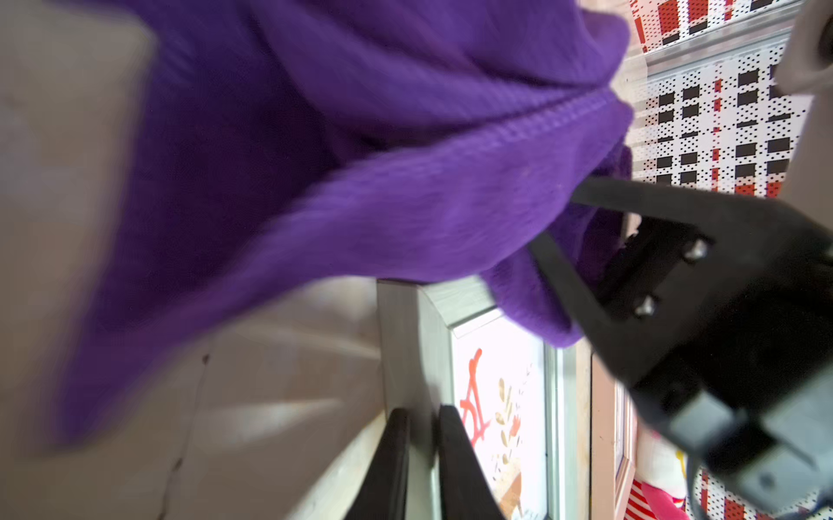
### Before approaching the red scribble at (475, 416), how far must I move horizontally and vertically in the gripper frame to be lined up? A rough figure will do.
Right 3 cm, down 4 cm.

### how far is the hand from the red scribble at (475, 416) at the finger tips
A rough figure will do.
5 cm.

